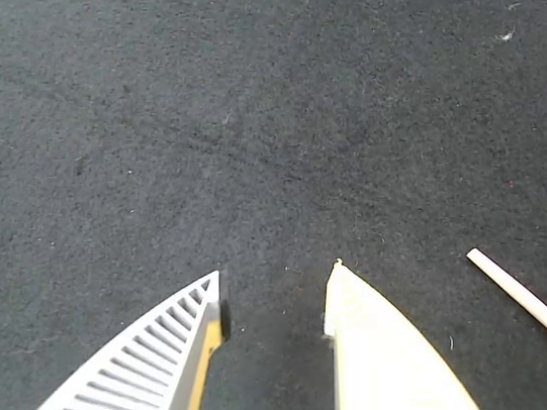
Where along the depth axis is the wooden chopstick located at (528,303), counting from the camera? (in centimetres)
Roughly 17.9 cm.
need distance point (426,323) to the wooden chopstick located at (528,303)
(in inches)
The distance is about 1.6 in.
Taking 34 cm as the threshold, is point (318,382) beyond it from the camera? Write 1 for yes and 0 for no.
0
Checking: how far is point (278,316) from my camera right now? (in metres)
Roughly 0.174 m.
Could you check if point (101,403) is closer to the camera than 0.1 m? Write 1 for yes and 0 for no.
1
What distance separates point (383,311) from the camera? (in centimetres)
I'd estimate 11.3 cm.
